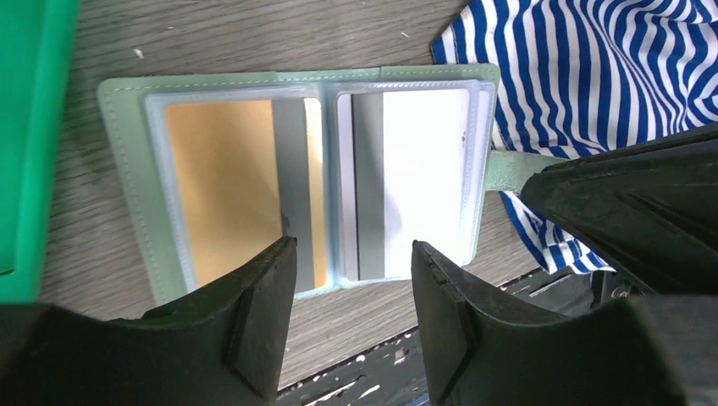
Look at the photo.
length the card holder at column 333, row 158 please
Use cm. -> 14.9 centimeters.
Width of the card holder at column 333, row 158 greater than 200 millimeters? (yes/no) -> No.
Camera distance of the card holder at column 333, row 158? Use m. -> 0.147 meters.
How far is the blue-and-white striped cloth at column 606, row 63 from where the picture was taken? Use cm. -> 17.4 centimeters.
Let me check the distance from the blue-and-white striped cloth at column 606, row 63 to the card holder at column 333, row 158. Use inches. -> 5.6 inches.
